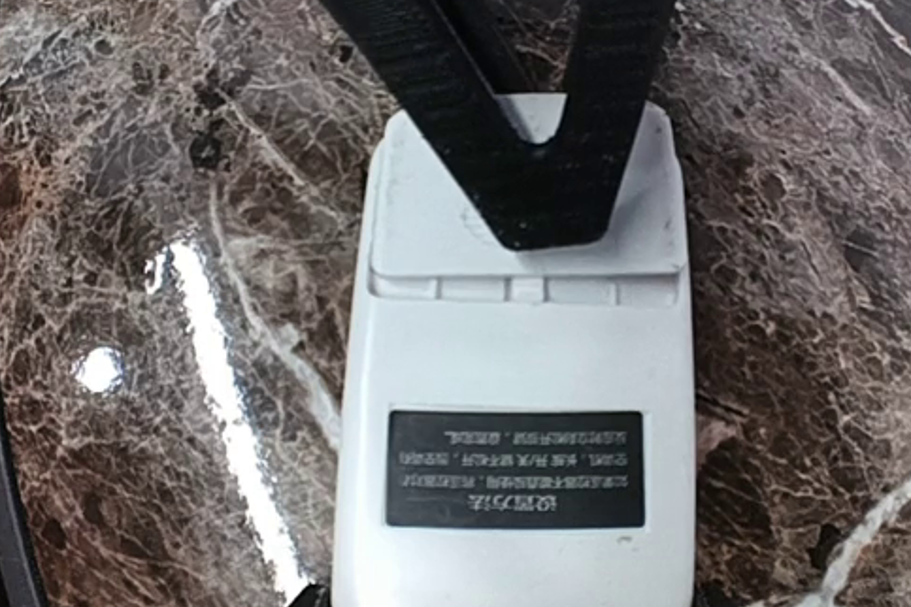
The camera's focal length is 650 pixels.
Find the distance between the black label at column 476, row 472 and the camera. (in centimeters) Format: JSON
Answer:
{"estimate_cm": 8.9}
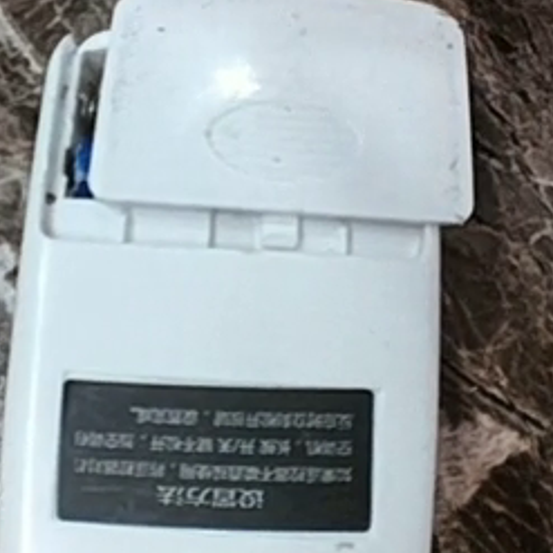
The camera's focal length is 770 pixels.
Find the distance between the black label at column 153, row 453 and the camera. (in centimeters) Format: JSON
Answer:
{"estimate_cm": 8.7}
